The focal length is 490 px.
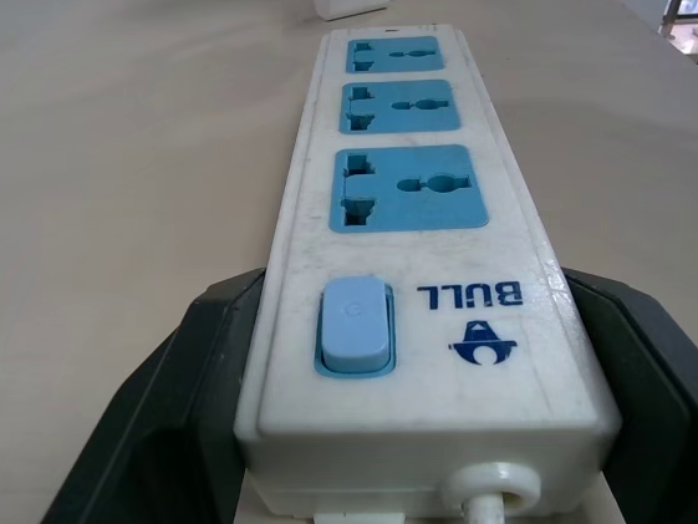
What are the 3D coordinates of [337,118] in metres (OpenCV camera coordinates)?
(-0.003, -0.041, 0.139)

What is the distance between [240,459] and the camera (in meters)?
0.074

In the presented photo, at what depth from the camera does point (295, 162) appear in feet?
0.407

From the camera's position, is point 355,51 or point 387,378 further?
point 355,51

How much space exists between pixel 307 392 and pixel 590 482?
0.155 ft

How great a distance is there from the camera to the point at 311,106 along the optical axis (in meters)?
0.148

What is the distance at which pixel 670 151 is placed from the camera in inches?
6.85

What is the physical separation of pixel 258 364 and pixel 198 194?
0.351 feet

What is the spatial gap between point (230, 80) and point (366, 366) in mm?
205

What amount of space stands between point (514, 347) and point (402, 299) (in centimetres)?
2.0

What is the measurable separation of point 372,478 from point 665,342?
4.7cm

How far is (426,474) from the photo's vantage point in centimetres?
7.6

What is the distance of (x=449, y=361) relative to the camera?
0.242 feet

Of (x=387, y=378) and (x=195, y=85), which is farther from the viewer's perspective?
(x=195, y=85)

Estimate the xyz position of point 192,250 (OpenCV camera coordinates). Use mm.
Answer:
(-47, -3, 149)

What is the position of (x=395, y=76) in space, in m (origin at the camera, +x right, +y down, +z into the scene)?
(0.015, -0.061, 0.158)

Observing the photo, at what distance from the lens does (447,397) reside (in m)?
0.070

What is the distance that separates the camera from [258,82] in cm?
23.4

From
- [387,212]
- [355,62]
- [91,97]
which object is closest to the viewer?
[387,212]

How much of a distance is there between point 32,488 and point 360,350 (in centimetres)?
7.9

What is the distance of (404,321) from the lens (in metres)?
0.081

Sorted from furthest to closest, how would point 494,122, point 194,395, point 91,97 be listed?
point 91,97 → point 494,122 → point 194,395

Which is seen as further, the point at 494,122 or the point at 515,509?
the point at 494,122
